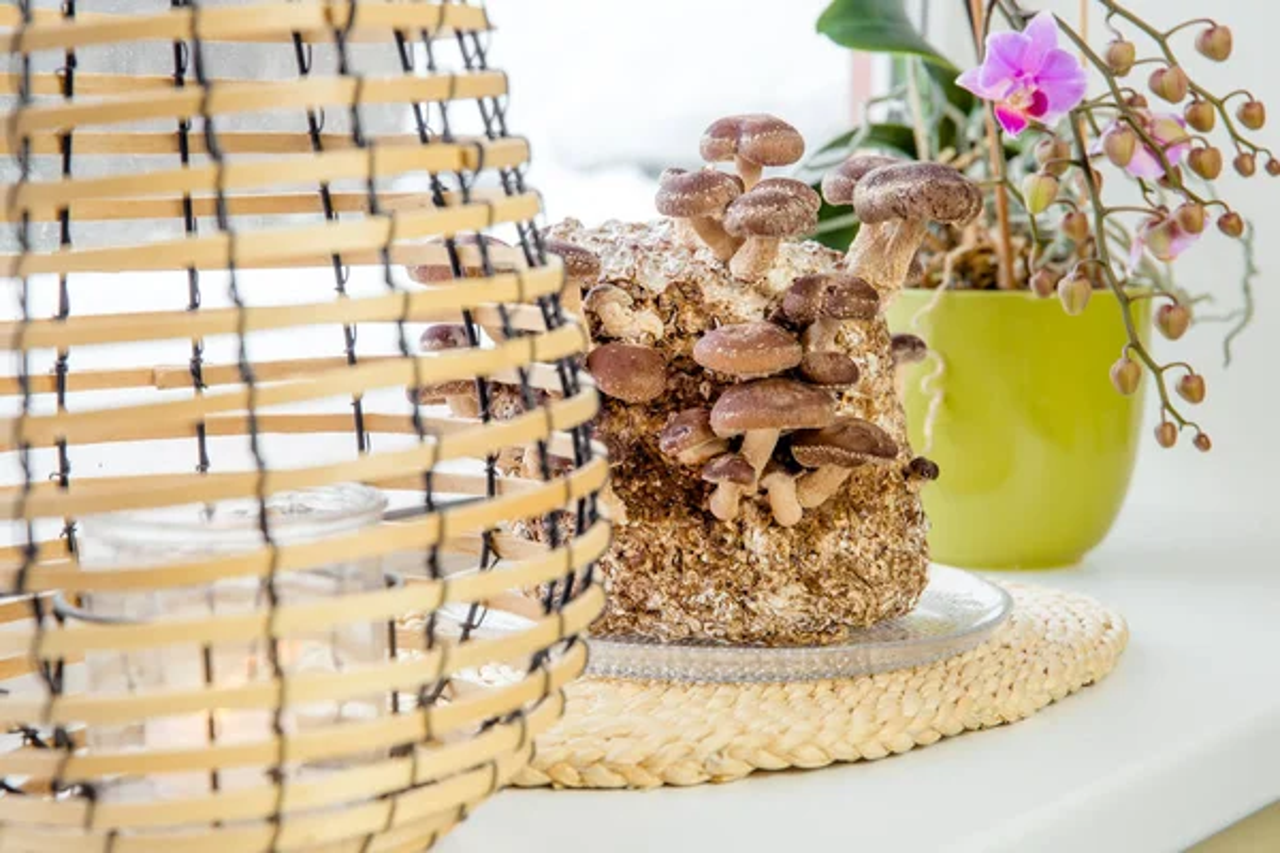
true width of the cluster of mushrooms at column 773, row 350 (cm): 23.1
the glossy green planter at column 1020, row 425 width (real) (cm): 13.3
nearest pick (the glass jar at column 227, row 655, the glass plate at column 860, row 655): glass jar
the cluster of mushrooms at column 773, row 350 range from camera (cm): 103.5
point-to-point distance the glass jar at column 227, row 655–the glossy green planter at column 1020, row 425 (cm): 66.3
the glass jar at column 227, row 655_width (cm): 12.8
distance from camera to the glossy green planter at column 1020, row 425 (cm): 139.2
